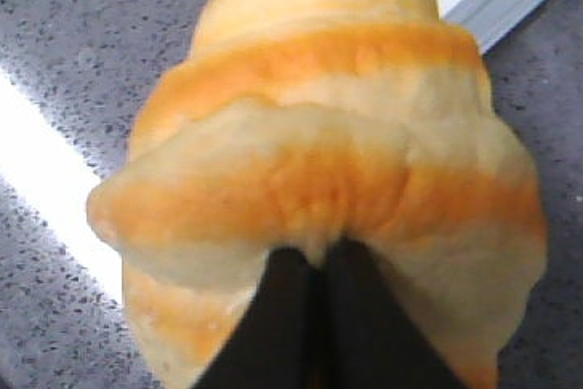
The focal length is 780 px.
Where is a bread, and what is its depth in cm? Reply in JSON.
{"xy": [324, 114], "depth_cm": 12.0}
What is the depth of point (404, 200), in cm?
11.7
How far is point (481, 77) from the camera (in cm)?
13.6
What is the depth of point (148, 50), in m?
0.334
